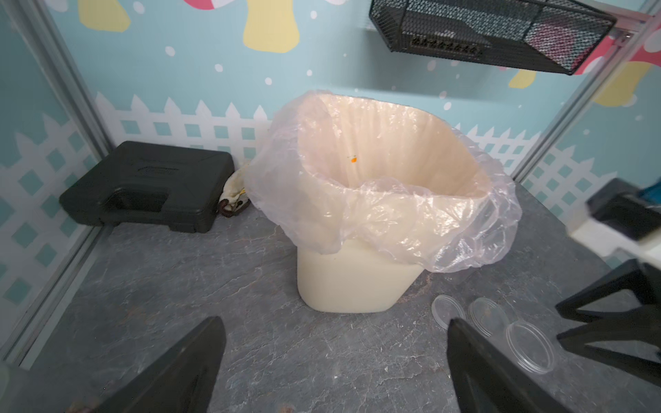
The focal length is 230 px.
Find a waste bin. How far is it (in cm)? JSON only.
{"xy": [389, 198], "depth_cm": 18.4}
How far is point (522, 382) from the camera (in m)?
0.063
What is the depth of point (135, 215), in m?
0.409
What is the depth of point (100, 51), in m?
0.408
